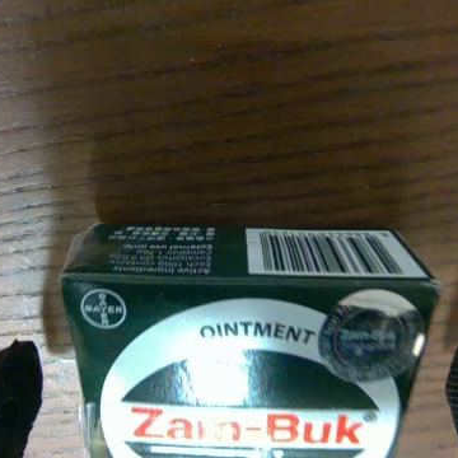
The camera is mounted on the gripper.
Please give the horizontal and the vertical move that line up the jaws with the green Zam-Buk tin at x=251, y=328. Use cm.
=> 0.2 to the right and 2.7 up
